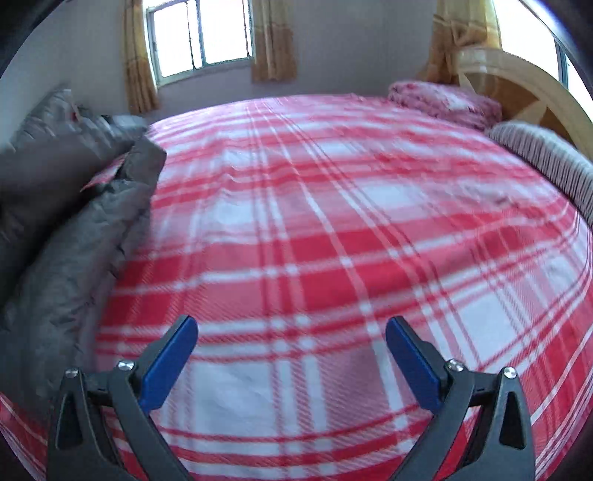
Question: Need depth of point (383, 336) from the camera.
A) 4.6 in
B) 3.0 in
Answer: A) 4.6 in

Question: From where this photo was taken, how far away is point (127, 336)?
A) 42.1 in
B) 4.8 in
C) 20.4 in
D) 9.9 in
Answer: B) 4.8 in

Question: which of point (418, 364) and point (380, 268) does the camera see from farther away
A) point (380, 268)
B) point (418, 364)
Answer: A) point (380, 268)

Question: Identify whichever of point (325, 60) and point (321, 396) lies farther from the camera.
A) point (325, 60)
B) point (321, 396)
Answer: A) point (325, 60)

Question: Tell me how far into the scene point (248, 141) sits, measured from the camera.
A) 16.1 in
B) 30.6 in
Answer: A) 16.1 in

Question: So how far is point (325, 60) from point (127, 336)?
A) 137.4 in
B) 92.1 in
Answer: B) 92.1 in

